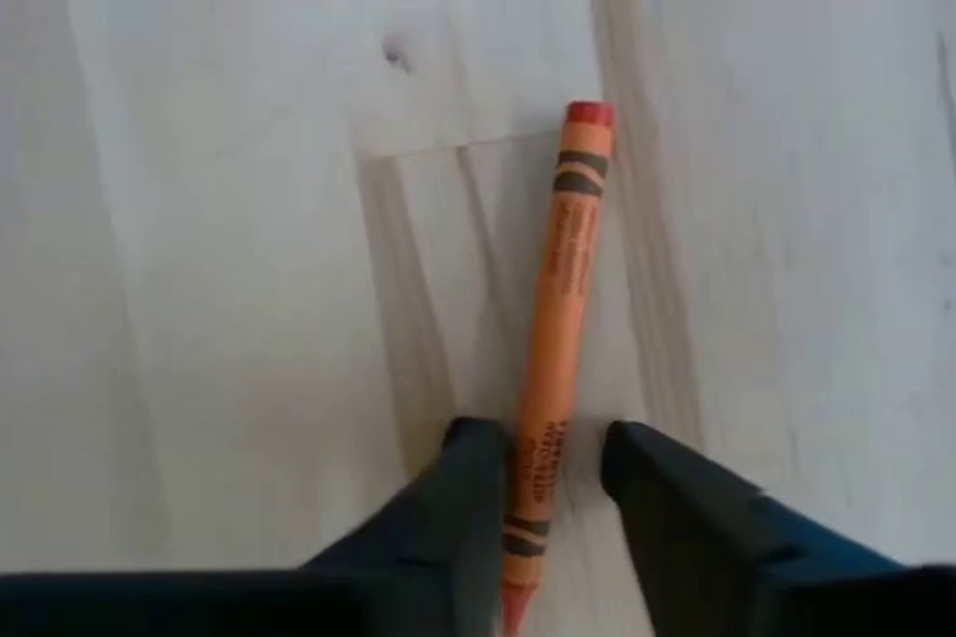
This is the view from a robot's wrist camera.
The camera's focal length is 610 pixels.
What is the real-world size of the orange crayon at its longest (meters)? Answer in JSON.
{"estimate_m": 0.072}
